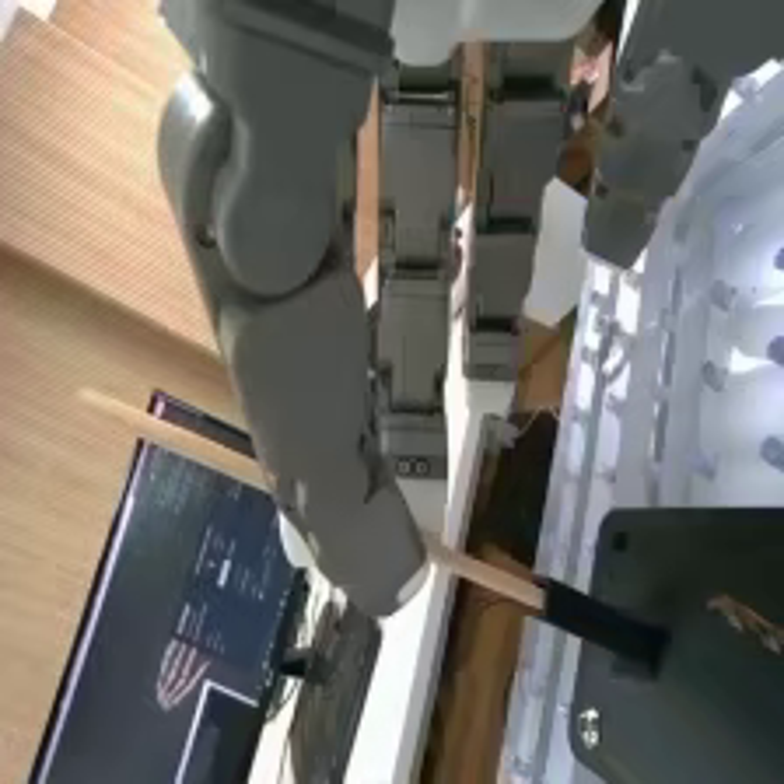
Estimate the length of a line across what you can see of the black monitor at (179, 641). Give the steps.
True size ≈ 32.5 cm
Edge pixels: (84, 610), (277, 673)
Size in pixels = √((277 - 84)² + (673 - 610)²) = 203 px
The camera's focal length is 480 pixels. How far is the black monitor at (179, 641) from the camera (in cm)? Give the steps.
Depth = focal length · true size / size in pixels = 480 · 32.5 / 203 = 76.8 cm
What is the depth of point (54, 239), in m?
2.231
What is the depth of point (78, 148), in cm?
230.0
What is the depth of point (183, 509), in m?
0.810
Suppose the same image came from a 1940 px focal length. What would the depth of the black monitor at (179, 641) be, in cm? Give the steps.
Depth = focal length · true size / size in pixels = 1940 · 32.5 / 203 = 310.6 cm
